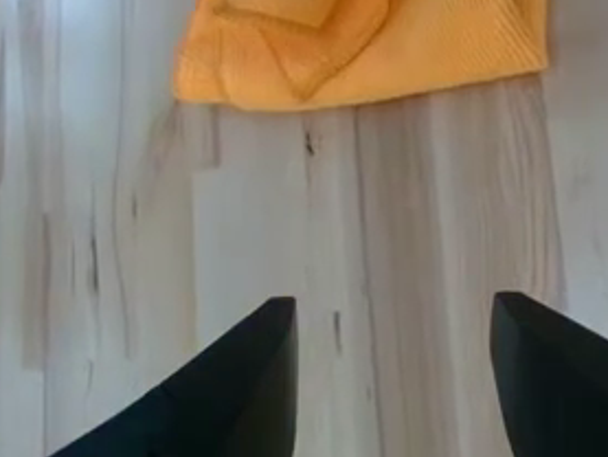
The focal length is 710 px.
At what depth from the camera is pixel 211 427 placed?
6.6 cm

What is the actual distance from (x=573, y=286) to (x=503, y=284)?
0.079 ft

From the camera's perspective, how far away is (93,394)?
0.384m

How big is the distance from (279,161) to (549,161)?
0.120 m

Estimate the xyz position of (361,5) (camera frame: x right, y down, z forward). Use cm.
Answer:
(2.1, -8.3, 26.3)

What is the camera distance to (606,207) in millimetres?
222

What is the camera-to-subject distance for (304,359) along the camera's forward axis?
29.6 cm

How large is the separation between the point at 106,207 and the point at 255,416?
0.332m

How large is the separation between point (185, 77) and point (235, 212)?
2.63 inches

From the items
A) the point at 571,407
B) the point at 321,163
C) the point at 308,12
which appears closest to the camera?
the point at 571,407

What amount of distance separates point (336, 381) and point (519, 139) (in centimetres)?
11.8

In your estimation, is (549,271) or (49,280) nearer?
(549,271)

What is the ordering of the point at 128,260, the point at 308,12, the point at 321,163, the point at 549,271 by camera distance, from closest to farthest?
the point at 549,271 → the point at 308,12 → the point at 321,163 → the point at 128,260

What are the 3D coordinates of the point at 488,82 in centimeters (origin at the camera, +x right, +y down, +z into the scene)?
(6.6, -5.2, 25.0)

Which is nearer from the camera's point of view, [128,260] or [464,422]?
[464,422]

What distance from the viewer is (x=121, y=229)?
1.242 ft

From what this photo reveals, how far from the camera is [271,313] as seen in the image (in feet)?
0.330

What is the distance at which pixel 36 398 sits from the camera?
41.8 cm

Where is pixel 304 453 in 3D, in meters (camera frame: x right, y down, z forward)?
(0.000, 0.091, 0.293)

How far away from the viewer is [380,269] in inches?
10.82

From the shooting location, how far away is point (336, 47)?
0.882 ft

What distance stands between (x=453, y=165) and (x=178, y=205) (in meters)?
0.150

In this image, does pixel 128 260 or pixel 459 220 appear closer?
pixel 459 220
